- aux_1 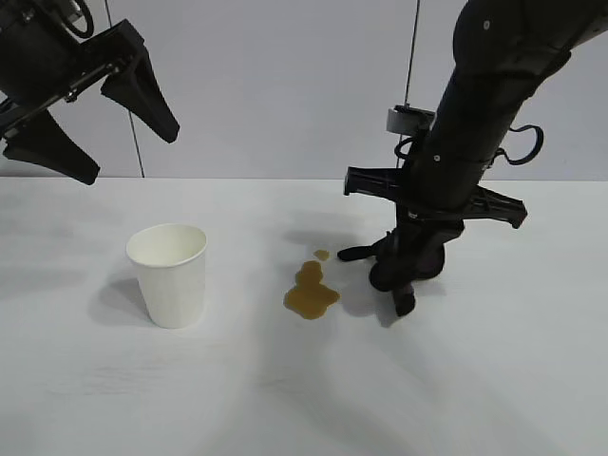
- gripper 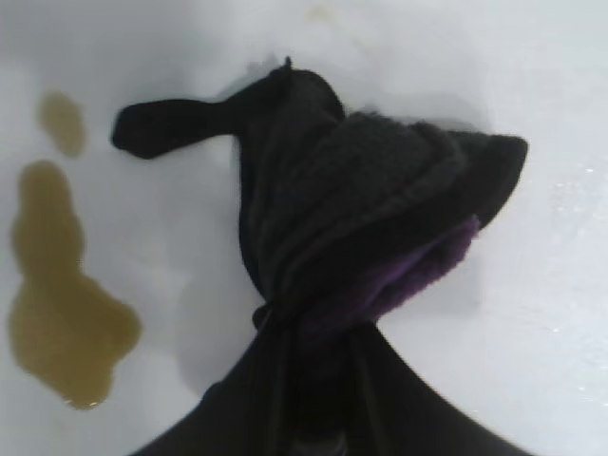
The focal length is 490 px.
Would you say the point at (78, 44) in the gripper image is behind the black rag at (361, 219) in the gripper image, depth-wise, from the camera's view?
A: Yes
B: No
A

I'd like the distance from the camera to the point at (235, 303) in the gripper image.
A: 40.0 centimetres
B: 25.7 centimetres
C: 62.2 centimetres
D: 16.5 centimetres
D

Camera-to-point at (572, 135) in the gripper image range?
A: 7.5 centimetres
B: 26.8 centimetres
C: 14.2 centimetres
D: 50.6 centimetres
C

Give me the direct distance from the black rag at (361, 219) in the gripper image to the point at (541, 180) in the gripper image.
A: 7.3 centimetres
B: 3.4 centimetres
A

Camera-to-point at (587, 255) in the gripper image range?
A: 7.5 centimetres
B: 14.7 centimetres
B

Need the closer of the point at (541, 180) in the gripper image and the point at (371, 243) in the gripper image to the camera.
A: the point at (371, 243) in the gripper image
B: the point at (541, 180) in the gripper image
A

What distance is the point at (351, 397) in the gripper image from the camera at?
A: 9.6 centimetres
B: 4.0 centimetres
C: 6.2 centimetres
A

